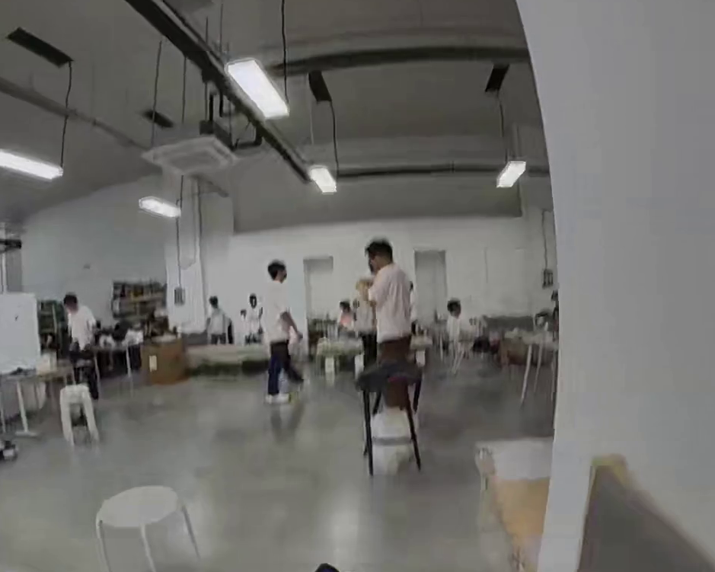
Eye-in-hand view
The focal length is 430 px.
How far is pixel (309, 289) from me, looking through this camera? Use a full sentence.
From the lens, pixel (309, 289) is about 813.6 centimetres away.
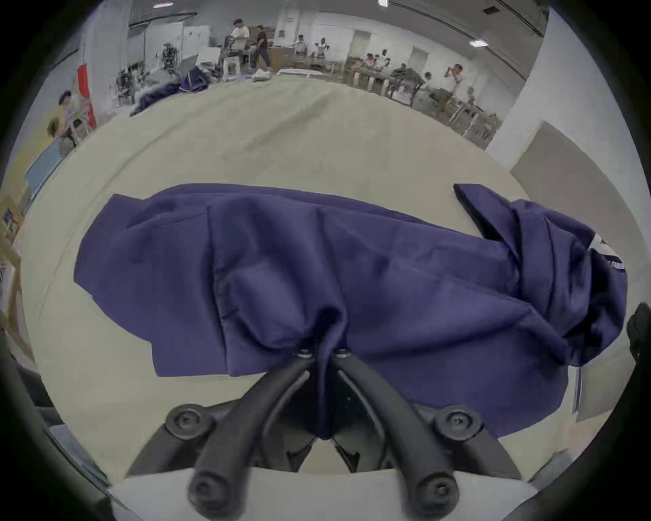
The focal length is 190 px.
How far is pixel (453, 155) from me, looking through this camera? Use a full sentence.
From the lens, pixel (453, 155) is about 42.9 centimetres away.
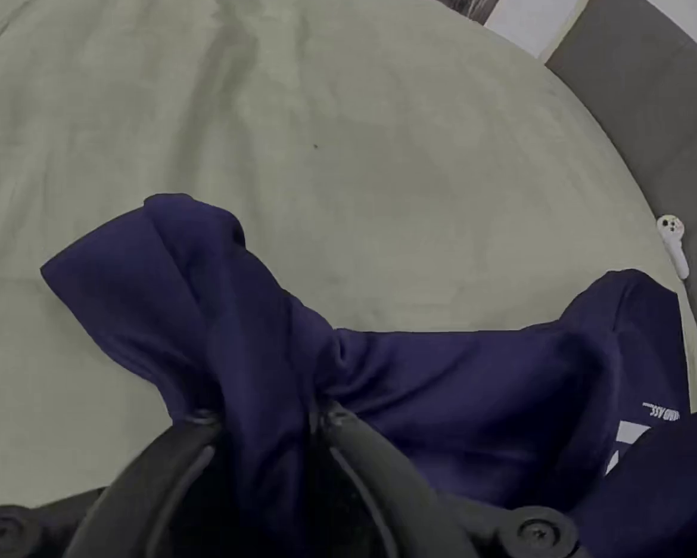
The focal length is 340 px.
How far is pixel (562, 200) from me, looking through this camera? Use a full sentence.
From the lens, pixel (562, 200) is about 29.8 centimetres away.
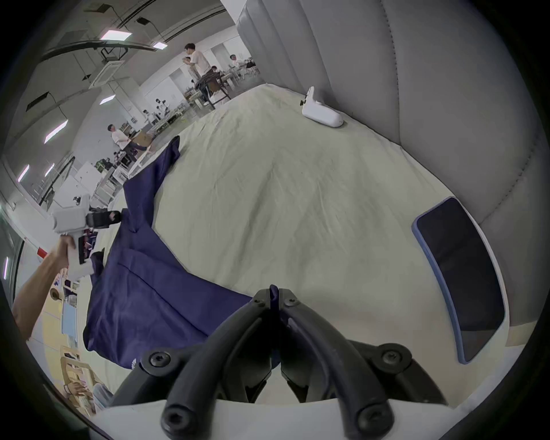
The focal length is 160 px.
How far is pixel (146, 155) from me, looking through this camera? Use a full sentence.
From the lens, pixel (146, 155) is about 120.8 centimetres away.
